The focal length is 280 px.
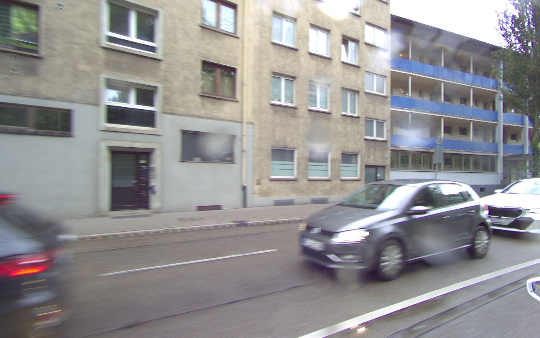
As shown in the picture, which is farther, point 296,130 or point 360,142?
point 360,142

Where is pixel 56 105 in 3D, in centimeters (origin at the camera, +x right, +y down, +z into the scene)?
(-691, -201, 888)

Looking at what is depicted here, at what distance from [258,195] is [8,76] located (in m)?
9.40

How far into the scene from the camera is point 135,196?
10448mm

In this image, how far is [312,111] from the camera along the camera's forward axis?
14.5m

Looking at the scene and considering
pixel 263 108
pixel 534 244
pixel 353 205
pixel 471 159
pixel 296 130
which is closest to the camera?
pixel 353 205

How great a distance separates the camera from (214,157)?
39.7ft

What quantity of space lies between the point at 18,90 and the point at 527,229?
14.5 meters

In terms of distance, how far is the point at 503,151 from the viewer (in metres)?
24.5

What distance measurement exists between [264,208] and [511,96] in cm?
1843

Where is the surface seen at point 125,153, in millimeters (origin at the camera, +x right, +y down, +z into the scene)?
(-5422, -639, 10277)

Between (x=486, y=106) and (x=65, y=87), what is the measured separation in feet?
104

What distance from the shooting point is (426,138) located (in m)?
20.8

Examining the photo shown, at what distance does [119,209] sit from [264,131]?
6767 millimetres

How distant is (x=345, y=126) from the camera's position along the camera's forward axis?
15.6 metres

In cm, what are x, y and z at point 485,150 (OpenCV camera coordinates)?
(1812, -165, 2352)

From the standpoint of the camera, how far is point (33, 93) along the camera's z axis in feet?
28.2

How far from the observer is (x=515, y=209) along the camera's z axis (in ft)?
22.7

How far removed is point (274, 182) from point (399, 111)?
1255cm

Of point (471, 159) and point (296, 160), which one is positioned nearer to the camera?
point (296, 160)

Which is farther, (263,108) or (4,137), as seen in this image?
(263,108)

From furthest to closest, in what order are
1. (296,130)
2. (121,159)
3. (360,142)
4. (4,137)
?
(360,142), (296,130), (121,159), (4,137)

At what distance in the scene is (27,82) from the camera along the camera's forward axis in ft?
27.9
